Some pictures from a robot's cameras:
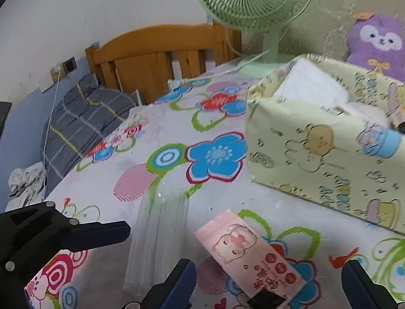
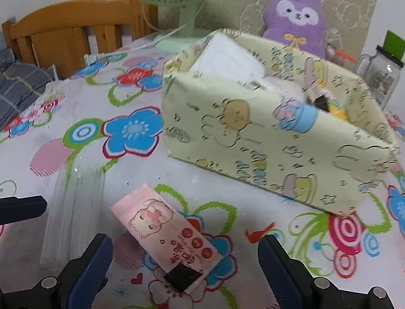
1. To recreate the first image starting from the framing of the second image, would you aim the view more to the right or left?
left
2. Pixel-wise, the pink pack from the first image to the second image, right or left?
left
